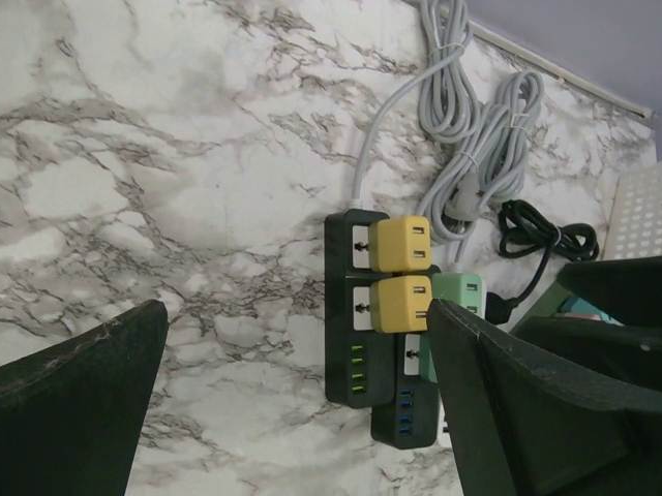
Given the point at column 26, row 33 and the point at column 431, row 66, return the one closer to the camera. the point at column 26, row 33
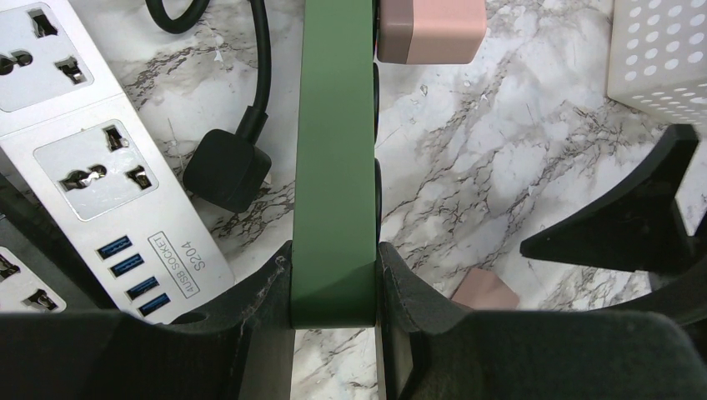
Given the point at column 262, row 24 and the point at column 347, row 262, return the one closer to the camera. the point at column 347, row 262
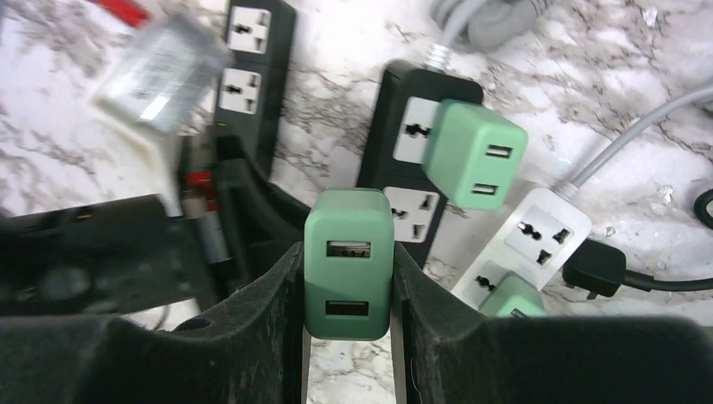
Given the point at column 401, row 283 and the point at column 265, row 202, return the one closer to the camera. the point at column 401, row 283
